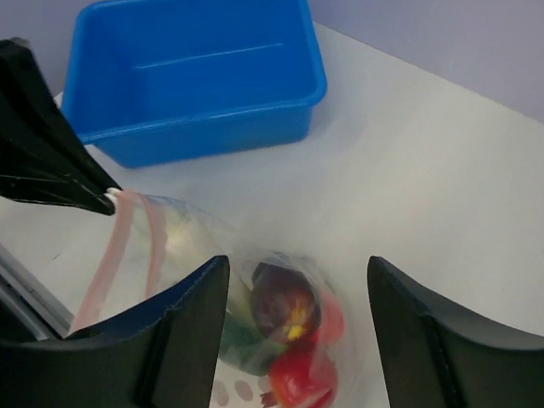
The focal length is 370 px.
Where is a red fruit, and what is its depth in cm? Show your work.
Position in the image: (303, 375)
Edge pixels: (268, 372), (336, 392)
Apparent size = √((336 − 268)² + (392 − 372)²) = 71 px
Real size ≈ 7.3 cm
Distance from the camera = focal length × real size ÷ apparent size = 370 × 7.3 ÷ 71 = 38.0 cm
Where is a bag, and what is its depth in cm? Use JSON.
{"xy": [282, 375], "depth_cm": 36.9}
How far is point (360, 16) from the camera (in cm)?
69.7
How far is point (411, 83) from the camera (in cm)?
68.0
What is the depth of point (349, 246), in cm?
54.8
